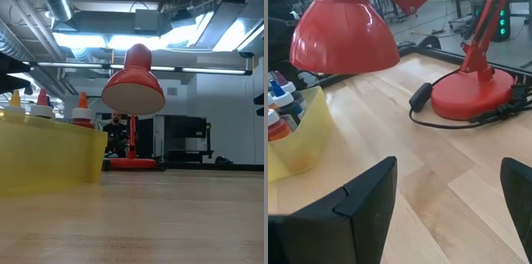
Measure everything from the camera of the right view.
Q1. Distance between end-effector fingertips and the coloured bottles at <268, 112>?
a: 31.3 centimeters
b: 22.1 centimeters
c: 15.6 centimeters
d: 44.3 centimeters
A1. a

